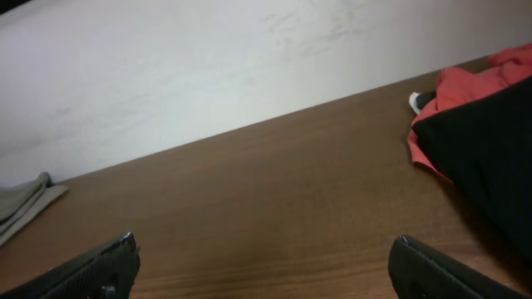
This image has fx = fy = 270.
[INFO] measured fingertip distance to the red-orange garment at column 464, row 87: 448 millimetres
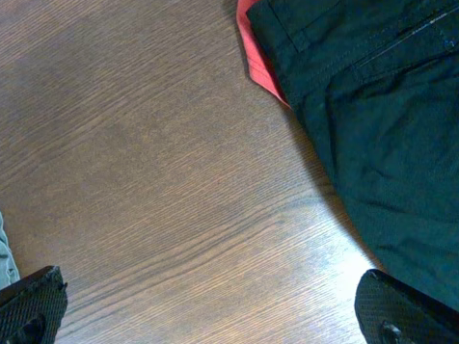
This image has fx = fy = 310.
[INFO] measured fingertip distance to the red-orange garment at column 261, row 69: 242 millimetres
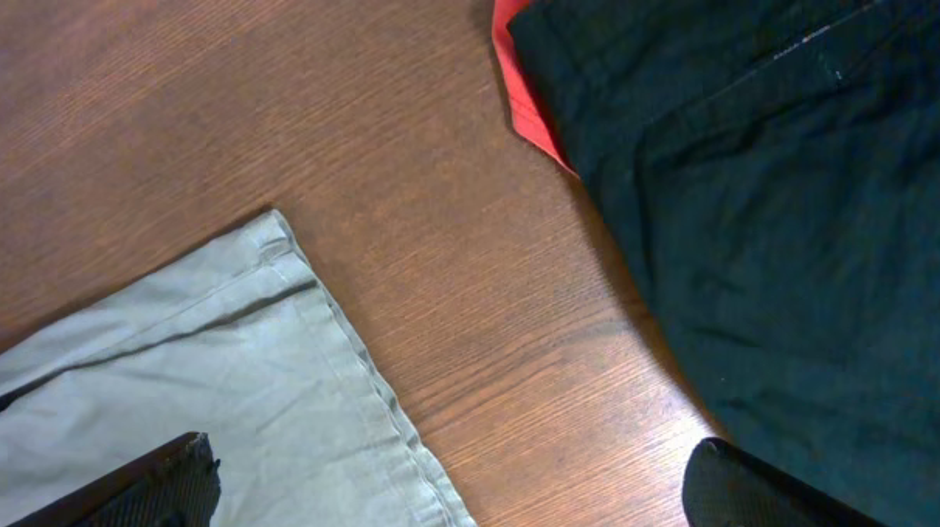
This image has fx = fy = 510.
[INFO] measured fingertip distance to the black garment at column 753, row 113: 256 millimetres
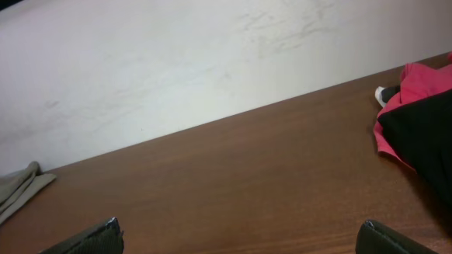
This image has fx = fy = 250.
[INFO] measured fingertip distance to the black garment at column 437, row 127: 331 millimetres
